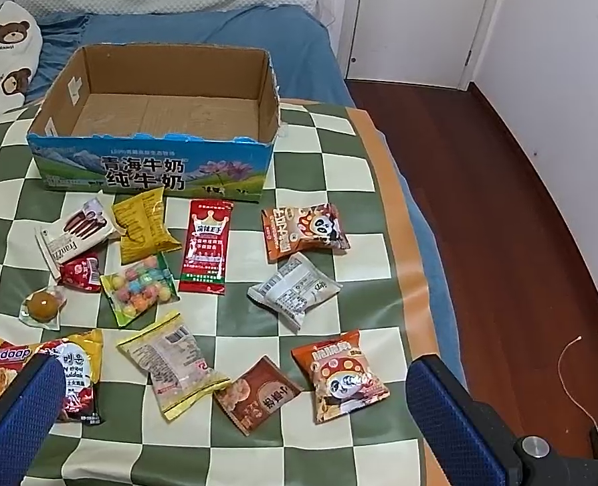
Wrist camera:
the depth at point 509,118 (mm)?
2034
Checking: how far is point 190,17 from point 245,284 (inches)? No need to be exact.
62
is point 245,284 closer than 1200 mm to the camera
Yes.
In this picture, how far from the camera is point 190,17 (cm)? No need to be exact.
162
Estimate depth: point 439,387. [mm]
104
